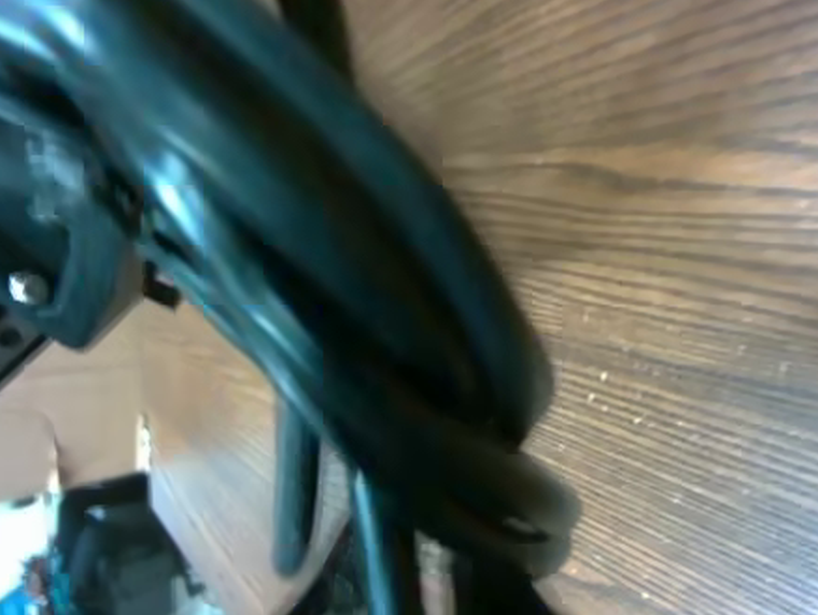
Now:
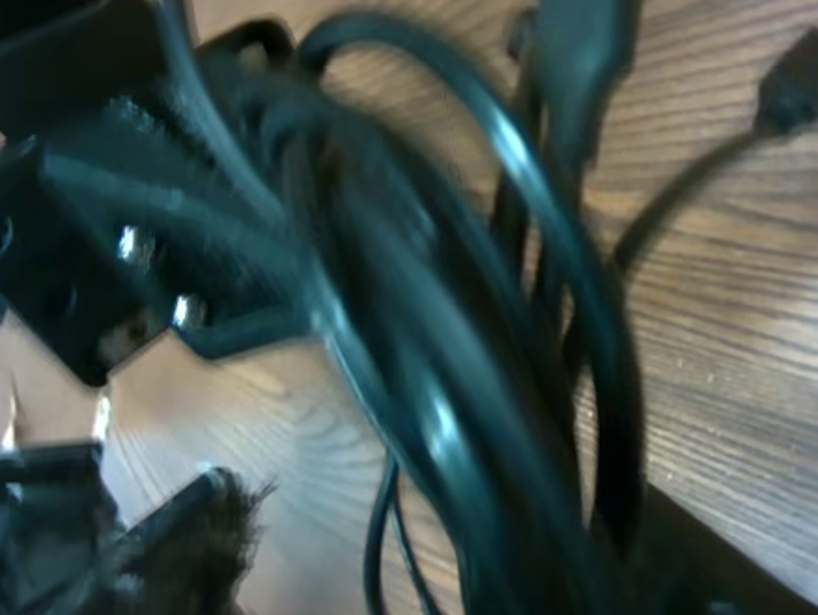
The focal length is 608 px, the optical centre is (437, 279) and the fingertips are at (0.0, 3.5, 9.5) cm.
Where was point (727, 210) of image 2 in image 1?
[779, 149]
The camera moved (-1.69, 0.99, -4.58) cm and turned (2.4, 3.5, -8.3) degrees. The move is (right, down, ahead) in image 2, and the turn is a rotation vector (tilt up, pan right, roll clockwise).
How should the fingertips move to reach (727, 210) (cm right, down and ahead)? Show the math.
Same point in image 1: (779, 149)
Lens distortion: small, but the point shifts too little to triangulate reliably
Depth ≈ 22.6 cm
Right of the camera = (x - centre x) * depth / focal length = (727 - 437) * 22.6 / 608 = 10.8 cm
Down from the camera = (y - centre y) * depth / focal length = (210 - 279) * 22.6 / 608 = -2.6 cm
From the fingertips = (right, down, depth) - fingertips = (10.8, -2.6, 22.6) - (0.0, 3.5, 9.5) = (10.8, -6.1, 13.1) cm
Between the fingers? no
